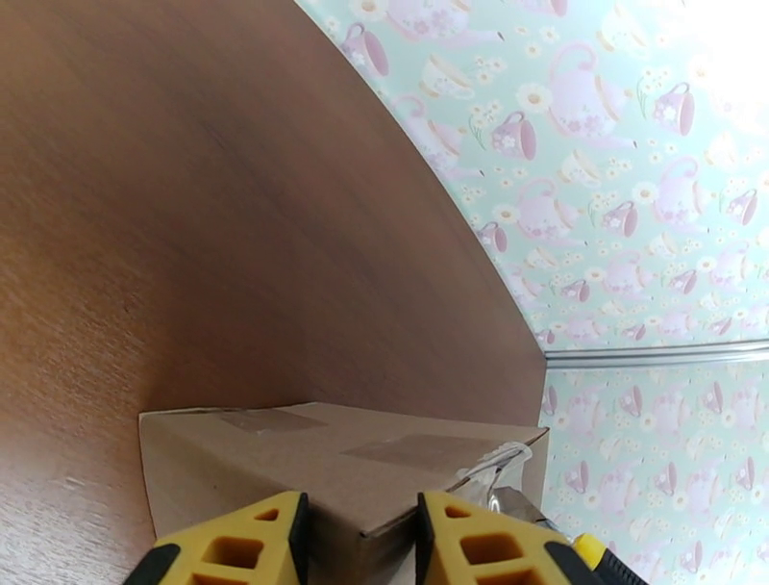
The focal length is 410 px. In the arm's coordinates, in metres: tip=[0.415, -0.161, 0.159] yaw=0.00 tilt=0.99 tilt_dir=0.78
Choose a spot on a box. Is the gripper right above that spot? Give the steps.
Box: pixel (318, 461)
Where the gripper would land: (370, 501)
Error right in the image ≈ 0.015 m (measured in the arm's xy plane; from this camera angle, the point appears left of the landing spot)
Error up in the image ≈ 0.002 m
Image right, in the arm's axes = (cos(yaw), sin(yaw)) = (cos(0.00), sin(0.00)) = (1.000, 0.000)
Image up, in the arm's axes = (-sin(yaw), cos(yaw)) = (0.000, 1.000)
Move = error right * image right + error up * image up = 0.015 * (1.000, 0.000) + 0.002 * (0.000, 1.000) = (0.015, 0.002) m
New position = tip + move = (0.415, -0.161) + (0.015, 0.002) = (0.430, -0.159) m
Length of the move = sqrt(0.015^2 + 0.002^2) = 0.015 m
Lined up (within 0.02 m)? 0.015 < 0.02, so yes
